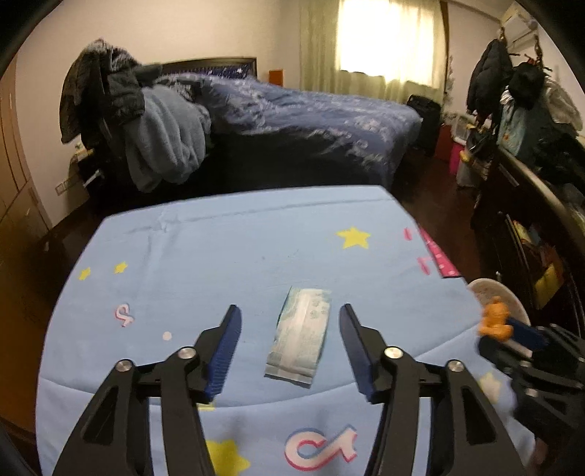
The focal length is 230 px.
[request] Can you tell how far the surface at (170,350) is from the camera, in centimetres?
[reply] 17.3 cm
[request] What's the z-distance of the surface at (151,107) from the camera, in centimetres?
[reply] 48.0 cm
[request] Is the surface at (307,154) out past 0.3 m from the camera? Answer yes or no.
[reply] yes
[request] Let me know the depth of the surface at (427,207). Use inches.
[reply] 51.9 in
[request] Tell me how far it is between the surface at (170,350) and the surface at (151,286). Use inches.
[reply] 3.5 in
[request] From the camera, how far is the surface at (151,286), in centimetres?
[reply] 22.7 cm
